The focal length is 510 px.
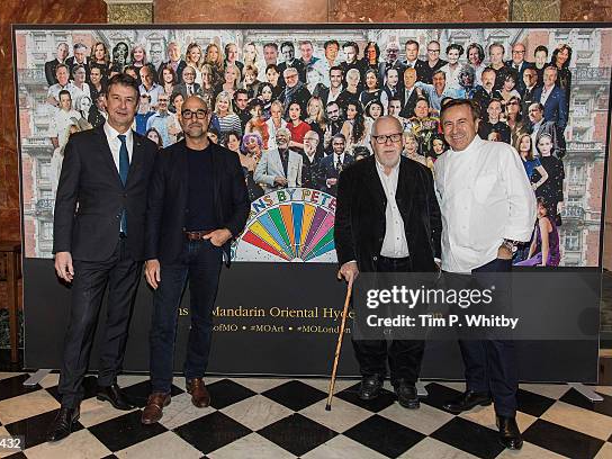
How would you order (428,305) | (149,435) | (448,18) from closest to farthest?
1. (149,435)
2. (428,305)
3. (448,18)

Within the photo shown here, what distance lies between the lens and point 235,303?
3639mm

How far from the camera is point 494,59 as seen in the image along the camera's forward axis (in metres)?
3.47

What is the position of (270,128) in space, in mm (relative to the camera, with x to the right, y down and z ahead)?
(-249, -706, 3543)

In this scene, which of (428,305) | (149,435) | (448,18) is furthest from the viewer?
(448,18)

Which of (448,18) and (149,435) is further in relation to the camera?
(448,18)

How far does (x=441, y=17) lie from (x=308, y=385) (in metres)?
3.05

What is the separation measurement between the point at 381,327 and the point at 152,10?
3049 mm

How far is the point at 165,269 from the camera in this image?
10.1ft

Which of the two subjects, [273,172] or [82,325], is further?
[273,172]

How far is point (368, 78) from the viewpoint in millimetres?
3496

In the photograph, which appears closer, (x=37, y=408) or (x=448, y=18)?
(x=37, y=408)

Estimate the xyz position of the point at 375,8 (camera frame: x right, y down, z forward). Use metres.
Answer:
(0.56, -1.79, 4.13)

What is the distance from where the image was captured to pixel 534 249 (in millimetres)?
3597

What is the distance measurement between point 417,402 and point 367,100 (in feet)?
6.70

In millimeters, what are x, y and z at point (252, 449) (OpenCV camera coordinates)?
(-296, 1215, 2789)

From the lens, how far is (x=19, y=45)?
11.5 ft

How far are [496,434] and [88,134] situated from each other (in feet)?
9.83

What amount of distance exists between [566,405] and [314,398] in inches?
66.1

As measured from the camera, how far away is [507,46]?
3.46m

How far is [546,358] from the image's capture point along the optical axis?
3.69m

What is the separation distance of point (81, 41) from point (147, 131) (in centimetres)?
77

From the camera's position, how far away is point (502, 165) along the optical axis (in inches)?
116
